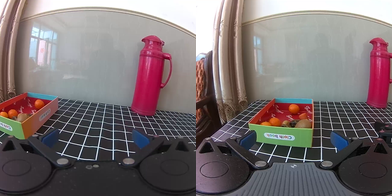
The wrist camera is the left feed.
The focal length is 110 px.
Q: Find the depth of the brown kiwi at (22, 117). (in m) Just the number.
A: 0.240
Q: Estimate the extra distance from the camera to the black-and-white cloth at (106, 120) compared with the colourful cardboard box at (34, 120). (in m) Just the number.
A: 0.146
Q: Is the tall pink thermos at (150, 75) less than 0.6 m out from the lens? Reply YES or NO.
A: YES
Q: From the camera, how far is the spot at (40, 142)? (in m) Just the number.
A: 0.073
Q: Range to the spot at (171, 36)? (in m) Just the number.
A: 0.491
